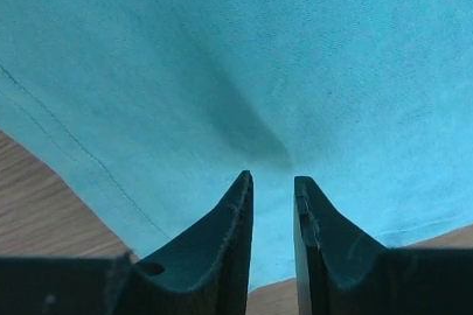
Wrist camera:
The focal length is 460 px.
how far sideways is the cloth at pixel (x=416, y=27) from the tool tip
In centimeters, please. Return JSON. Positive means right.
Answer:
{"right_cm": 3.9}
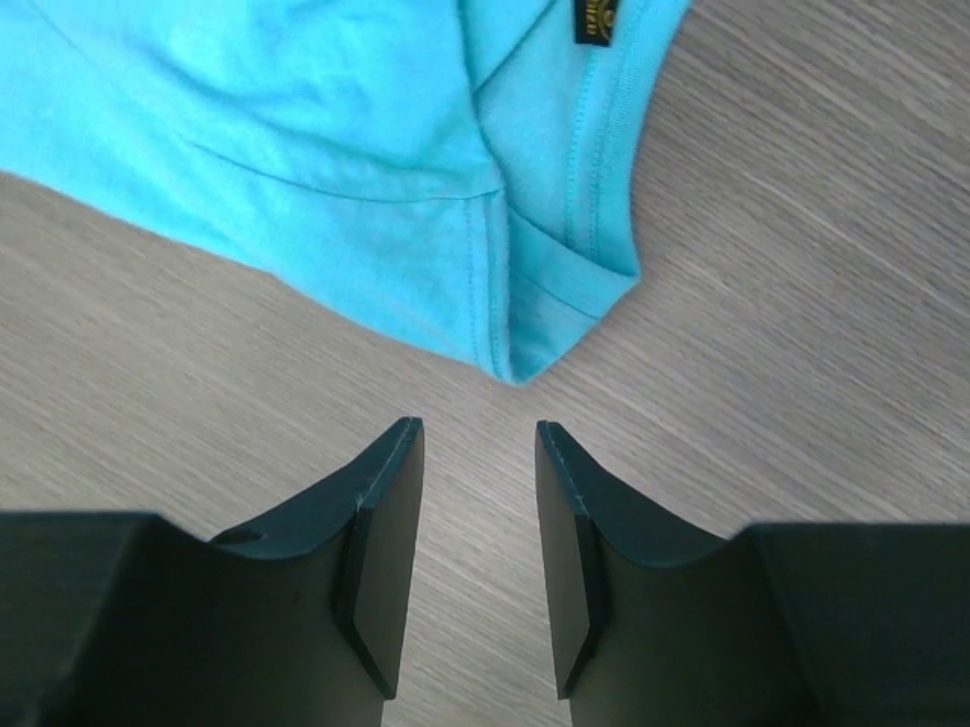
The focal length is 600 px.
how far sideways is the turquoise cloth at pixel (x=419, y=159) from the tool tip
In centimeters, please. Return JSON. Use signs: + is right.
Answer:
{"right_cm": -2.0}
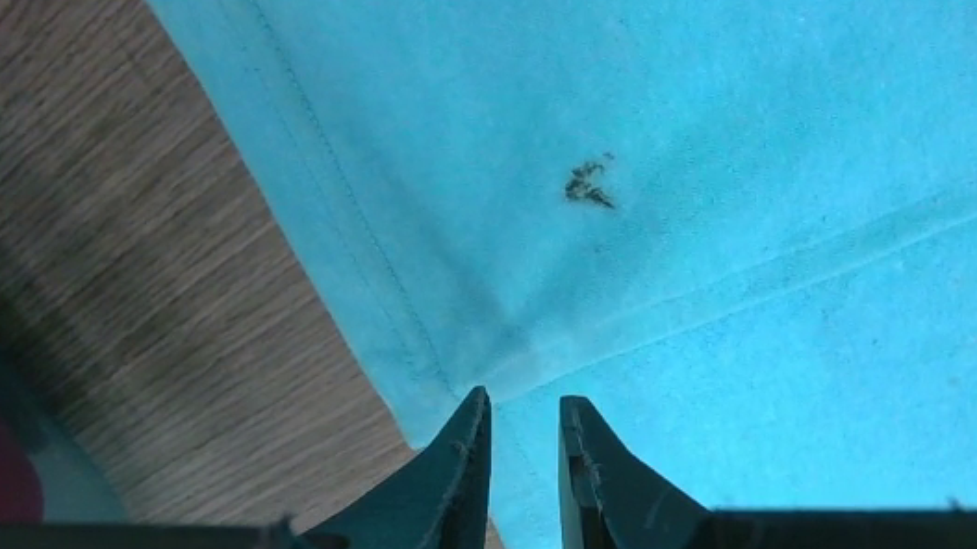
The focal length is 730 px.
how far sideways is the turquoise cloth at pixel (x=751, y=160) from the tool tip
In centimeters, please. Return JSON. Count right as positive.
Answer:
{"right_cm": 4.7}
